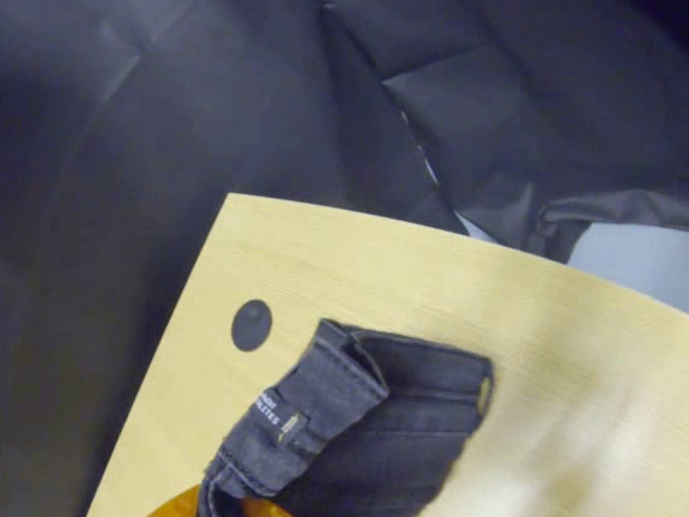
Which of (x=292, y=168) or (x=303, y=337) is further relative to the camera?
(x=292, y=168)

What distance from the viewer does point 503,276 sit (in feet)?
0.890

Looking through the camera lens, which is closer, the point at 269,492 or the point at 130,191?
the point at 269,492

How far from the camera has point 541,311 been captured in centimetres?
24.6

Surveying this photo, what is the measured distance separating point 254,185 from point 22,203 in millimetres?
311

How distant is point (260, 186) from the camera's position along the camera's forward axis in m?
0.536

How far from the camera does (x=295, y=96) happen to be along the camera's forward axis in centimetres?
51.9

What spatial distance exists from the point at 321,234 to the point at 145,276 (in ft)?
0.776

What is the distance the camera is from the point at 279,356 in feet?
1.152

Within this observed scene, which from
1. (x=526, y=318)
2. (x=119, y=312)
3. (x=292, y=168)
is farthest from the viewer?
(x=292, y=168)

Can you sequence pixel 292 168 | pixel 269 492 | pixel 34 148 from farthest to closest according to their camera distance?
pixel 292 168 → pixel 34 148 → pixel 269 492

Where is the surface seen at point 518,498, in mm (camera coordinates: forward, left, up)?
(193, -136, -163)

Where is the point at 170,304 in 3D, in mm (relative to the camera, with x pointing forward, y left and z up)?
(476, 233, -67)

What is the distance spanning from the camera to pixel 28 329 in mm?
311

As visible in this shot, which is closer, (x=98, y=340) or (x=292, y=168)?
(x=98, y=340)

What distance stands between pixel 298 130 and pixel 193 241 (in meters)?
0.243

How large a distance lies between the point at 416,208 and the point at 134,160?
25.49 inches

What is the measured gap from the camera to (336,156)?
0.593m

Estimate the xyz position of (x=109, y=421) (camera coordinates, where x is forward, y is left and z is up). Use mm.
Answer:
(417, 321, -258)

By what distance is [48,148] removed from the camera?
1.008ft

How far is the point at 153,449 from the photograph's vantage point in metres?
0.384

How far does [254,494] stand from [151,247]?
411mm

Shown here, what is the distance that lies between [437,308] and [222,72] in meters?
0.417
